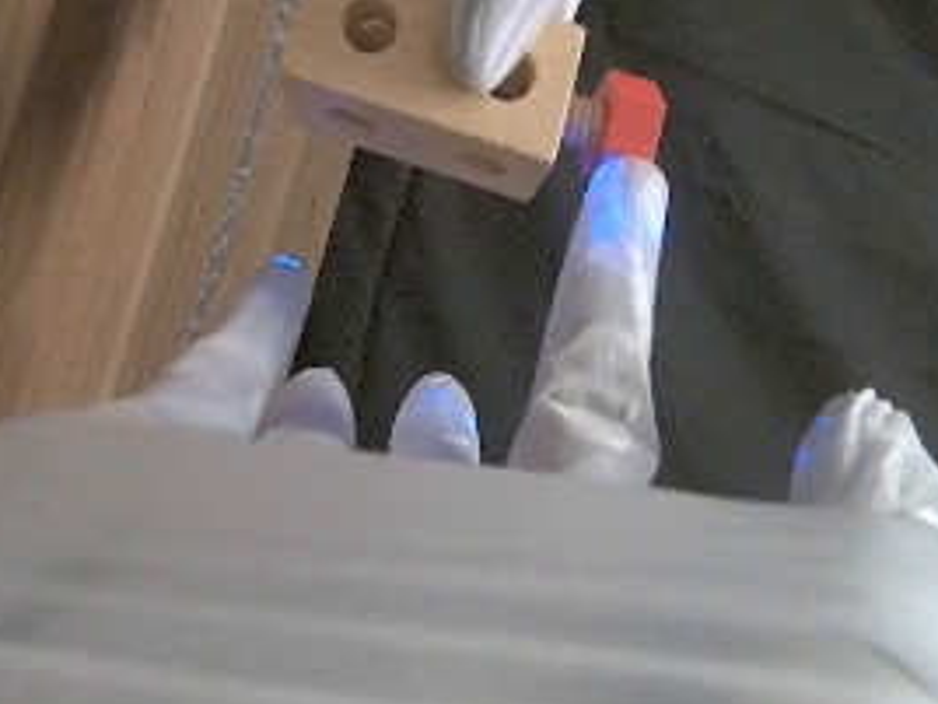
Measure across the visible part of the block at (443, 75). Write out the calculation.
True span ~ 5.2 cm
Edge pixels: (293, 26), (565, 116)
Span in the image = sqrt((565 - 293)**2 + (116 - 26)**2) = 287 px
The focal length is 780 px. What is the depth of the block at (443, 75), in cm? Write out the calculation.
Distance = focal length * true span / span in the image = 780 * 5.2 / 287 = 14.1 cm
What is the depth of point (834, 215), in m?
0.690
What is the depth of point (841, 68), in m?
0.693
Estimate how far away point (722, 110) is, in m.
0.682
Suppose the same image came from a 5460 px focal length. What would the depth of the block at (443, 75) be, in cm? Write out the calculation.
Distance = focal length * true span / span in the image = 5460 * 5.2 / 287 = 98.9 cm
